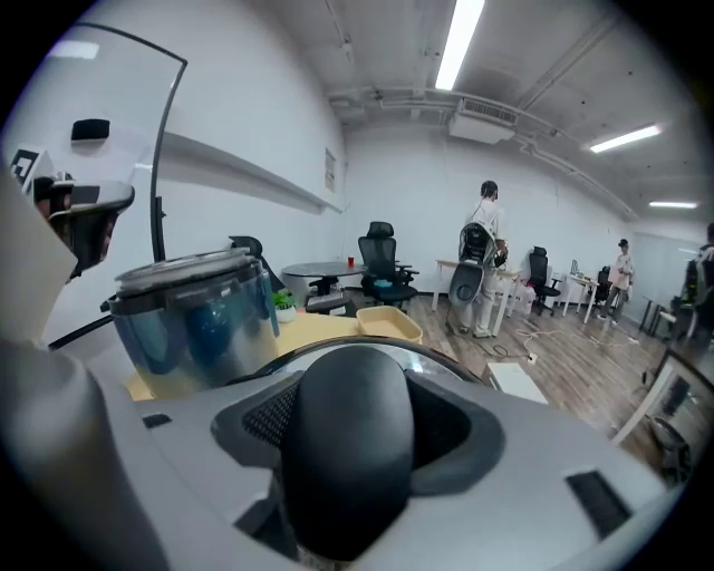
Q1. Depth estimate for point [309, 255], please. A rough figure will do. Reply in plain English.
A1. Point [309, 255] appears at a camera distance of 7 feet.

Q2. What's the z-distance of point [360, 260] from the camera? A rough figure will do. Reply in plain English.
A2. By my estimate, point [360, 260] is 10 feet from the camera.

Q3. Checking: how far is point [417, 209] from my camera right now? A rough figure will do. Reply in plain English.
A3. Point [417, 209] lies at roughly 8 feet from the camera.

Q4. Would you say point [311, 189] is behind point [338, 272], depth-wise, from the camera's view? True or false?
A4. True

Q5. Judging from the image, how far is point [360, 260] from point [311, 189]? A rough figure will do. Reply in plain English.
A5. Taking depth into account, point [360, 260] and point [311, 189] are 5 feet apart.

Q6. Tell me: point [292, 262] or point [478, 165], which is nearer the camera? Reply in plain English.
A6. Of point [292, 262] and point [478, 165], the lower depth value goes to point [292, 262].

